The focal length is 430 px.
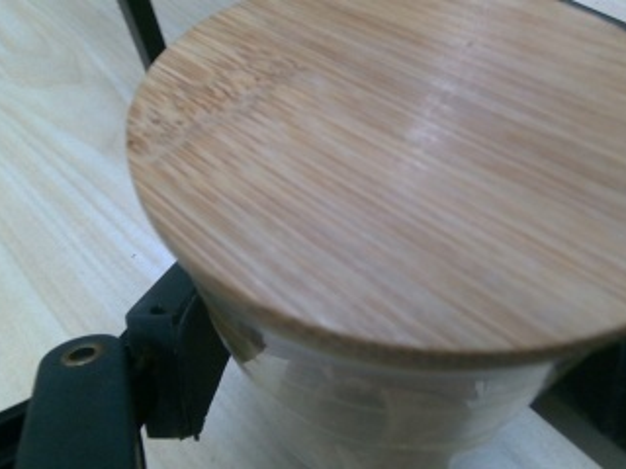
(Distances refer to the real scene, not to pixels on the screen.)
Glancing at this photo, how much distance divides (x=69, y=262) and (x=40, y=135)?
7.1 cm

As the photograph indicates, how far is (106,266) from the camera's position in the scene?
15.3cm

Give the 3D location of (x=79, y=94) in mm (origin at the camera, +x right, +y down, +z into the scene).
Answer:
(-109, -66, 206)

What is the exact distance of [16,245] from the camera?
0.520ft

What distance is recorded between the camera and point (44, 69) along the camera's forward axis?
217 mm

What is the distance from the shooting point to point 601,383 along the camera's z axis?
0.07 meters

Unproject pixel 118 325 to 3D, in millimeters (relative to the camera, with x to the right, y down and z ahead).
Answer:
(-63, 29, 141)

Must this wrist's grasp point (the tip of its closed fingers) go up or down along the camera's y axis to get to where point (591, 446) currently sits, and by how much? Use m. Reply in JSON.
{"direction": "down", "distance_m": 0.054}

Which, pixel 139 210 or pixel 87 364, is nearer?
pixel 87 364

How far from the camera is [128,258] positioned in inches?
6.10

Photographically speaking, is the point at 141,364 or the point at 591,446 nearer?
the point at 141,364

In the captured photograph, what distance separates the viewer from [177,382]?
2.78 inches

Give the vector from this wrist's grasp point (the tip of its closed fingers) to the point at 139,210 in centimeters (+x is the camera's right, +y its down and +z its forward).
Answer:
(-8.3, -1.8, 5.6)

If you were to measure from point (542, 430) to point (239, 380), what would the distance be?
9.0 centimetres

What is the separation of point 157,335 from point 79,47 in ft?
0.71

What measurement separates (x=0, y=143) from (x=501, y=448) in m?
0.22

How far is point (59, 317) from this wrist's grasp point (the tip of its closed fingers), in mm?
105

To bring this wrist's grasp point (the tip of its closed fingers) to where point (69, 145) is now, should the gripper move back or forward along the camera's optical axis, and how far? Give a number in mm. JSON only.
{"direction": "forward", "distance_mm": 75}

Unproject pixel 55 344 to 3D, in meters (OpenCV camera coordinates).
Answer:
(-0.080, 0.035, 0.137)

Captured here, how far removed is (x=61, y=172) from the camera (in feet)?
0.58

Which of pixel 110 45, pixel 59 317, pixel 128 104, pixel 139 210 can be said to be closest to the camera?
pixel 59 317

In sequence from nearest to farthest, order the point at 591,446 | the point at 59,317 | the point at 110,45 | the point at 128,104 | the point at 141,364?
the point at 141,364 → the point at 591,446 → the point at 59,317 → the point at 128,104 → the point at 110,45

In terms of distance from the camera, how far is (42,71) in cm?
21.6

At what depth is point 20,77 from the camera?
213 millimetres

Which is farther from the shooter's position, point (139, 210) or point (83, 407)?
point (139, 210)
